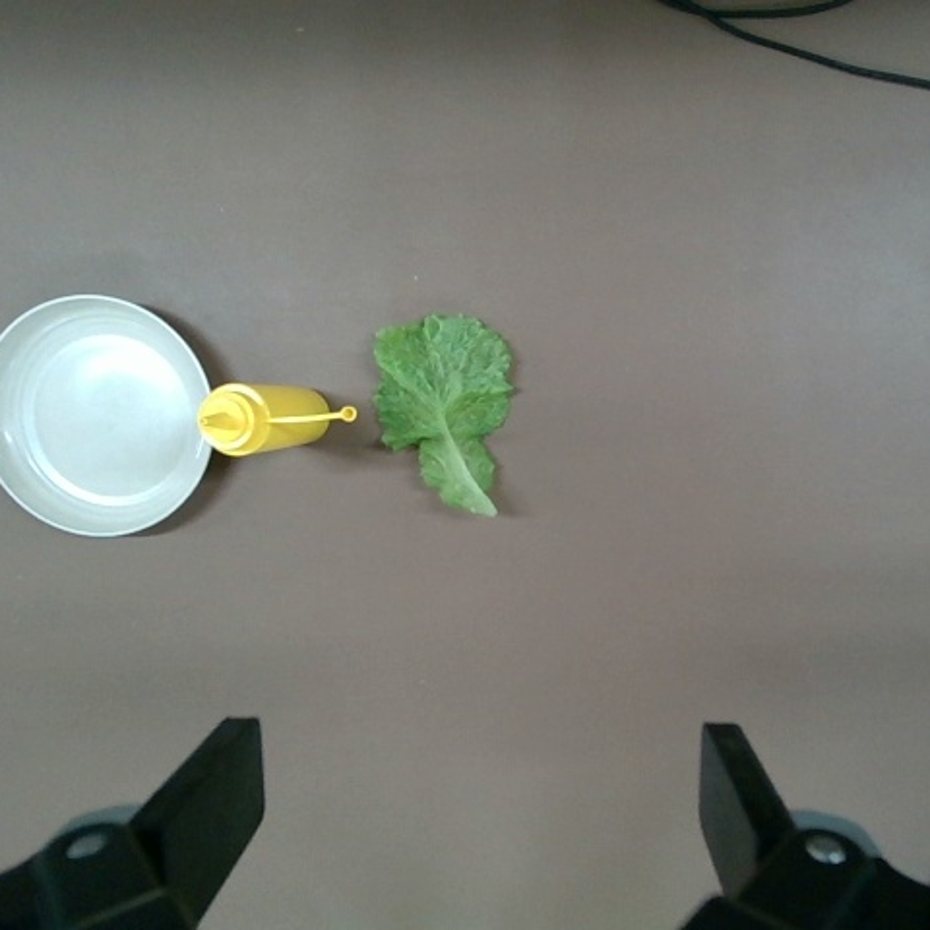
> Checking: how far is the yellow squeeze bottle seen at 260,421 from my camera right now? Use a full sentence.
The camera is 48.3 cm from the yellow squeeze bottle seen at 260,421.
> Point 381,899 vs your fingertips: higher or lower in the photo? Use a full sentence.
In the photo, point 381,899 appears lower than the fingertips.
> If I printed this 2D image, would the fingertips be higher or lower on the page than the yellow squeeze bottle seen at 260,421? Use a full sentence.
In the 2D image, the fingertips appear lower than the yellow squeeze bottle seen at 260,421.
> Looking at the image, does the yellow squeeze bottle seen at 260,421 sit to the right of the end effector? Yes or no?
no
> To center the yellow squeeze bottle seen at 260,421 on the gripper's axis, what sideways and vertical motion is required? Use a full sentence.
It's 16.5 cm to the left and 5.2 cm up in the gripper's frame.
